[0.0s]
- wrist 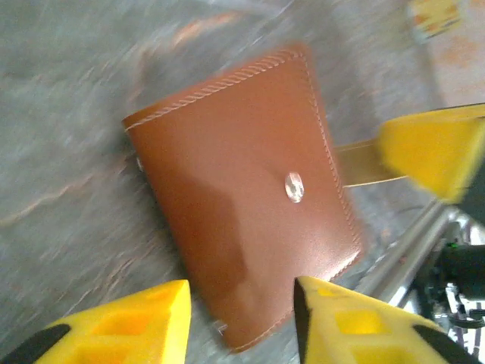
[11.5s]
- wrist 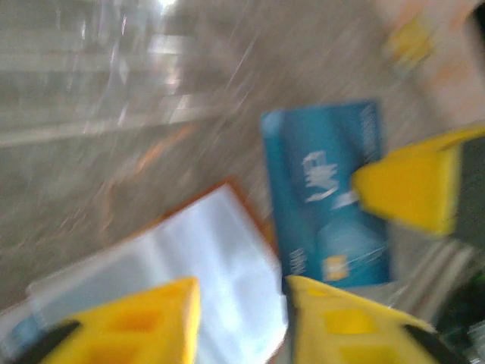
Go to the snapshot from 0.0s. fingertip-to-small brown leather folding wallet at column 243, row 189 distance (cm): 4.0
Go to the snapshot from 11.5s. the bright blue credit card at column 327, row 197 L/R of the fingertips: right
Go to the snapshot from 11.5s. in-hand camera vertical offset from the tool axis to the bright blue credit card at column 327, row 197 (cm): 0.6 up
